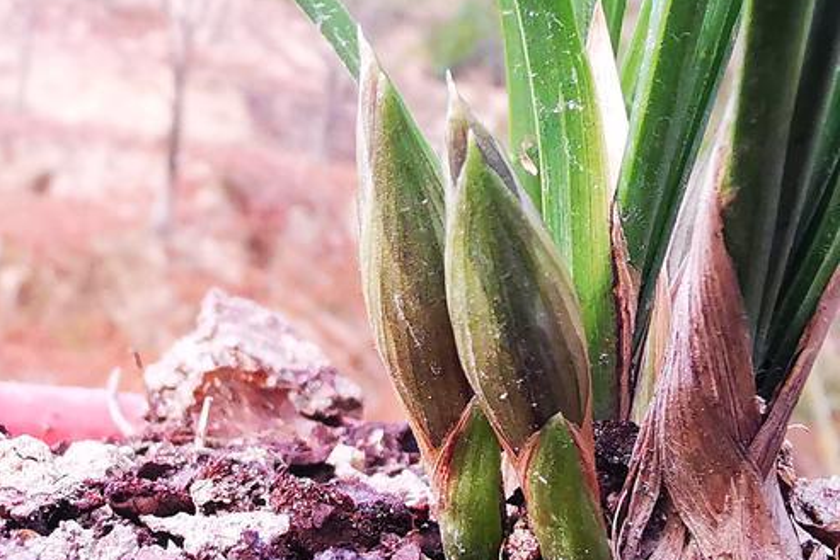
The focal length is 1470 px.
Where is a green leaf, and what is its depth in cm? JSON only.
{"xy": [810, 177], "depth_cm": 12.8}
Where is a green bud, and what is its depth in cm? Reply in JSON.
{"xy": [408, 261], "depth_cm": 13.2}
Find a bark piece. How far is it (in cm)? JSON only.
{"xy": [247, 377], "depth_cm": 18.4}
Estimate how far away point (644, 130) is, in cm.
13.5
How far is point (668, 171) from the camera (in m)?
0.137
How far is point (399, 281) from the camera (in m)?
0.132
